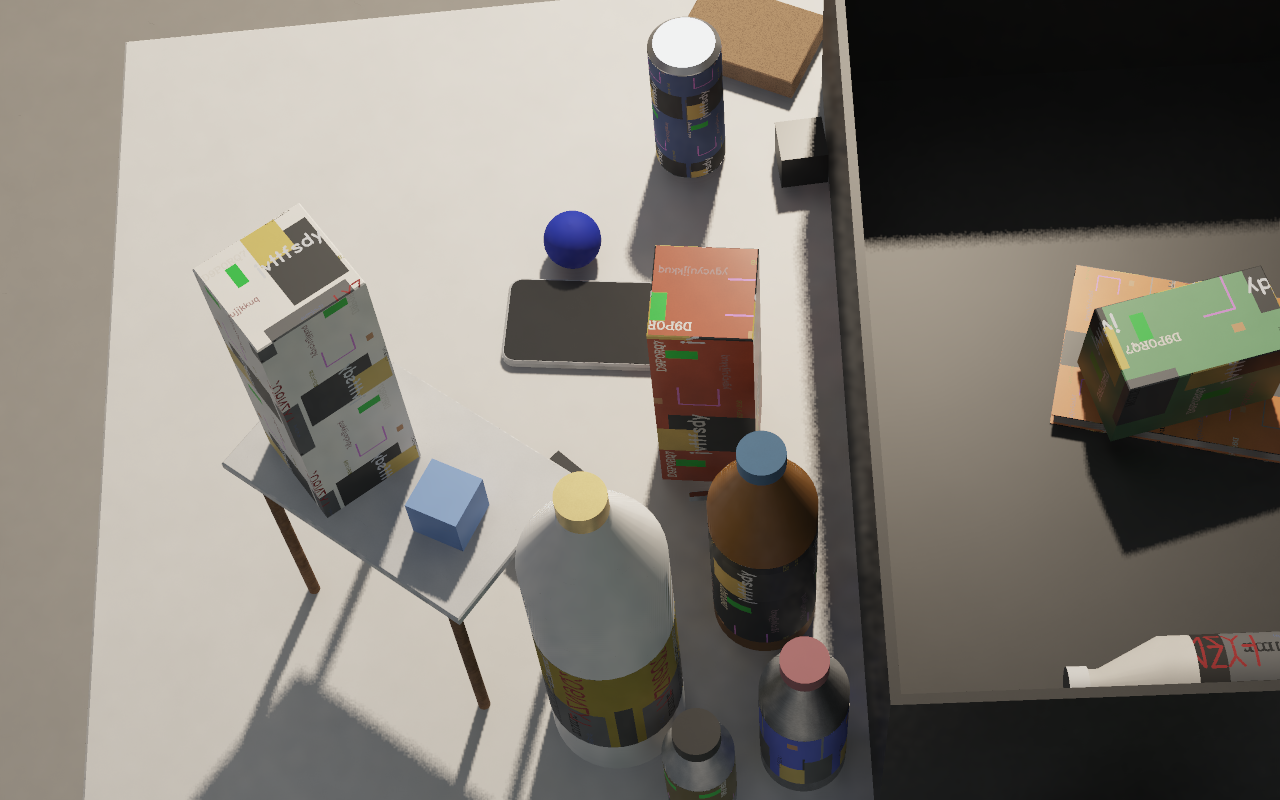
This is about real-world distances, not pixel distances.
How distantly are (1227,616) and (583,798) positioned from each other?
1.457 feet

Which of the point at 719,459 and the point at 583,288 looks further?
the point at 583,288

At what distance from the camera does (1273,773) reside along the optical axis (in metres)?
1.295

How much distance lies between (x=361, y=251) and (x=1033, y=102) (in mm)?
524

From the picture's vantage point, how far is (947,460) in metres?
1.499

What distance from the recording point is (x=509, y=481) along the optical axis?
4.277ft

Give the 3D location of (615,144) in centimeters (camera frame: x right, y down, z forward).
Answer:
(-1.9, -19.6, 165.1)

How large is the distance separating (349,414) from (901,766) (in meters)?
0.385

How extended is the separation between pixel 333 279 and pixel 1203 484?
65.6 cm

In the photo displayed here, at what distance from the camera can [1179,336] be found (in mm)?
1428

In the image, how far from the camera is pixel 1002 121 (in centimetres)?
163.7

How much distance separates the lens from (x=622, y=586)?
1194 mm

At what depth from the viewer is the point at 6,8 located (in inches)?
114.77

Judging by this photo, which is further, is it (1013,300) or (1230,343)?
(1013,300)

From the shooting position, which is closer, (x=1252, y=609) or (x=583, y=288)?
(x=1252, y=609)

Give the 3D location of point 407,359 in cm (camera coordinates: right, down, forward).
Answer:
(-17.0, -3.0, 156.9)

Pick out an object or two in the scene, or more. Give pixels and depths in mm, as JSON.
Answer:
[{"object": "bottle", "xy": [763, 545], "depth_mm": 1303}, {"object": "ball", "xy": [572, 239], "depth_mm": 1564}]

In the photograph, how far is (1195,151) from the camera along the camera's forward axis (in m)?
1.613
